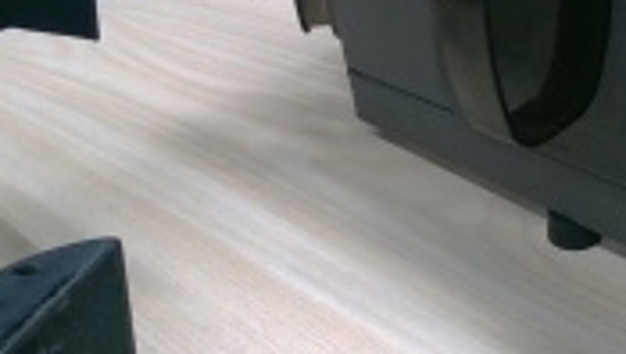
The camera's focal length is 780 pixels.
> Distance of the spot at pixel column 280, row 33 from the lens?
It's 0.392 metres away.
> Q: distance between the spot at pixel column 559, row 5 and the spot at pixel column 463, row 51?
That's roughly 0.023 metres.
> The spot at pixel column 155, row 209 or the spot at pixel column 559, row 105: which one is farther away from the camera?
The spot at pixel column 155, row 209, by depth.
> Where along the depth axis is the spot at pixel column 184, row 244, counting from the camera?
It's about 0.257 metres away.
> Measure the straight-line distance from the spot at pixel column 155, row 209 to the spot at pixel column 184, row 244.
Somewhere around 0.028 metres.
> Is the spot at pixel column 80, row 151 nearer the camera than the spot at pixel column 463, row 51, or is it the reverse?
The spot at pixel column 463, row 51 is the nearer one.
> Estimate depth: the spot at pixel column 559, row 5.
Somewhere near 0.164 metres.
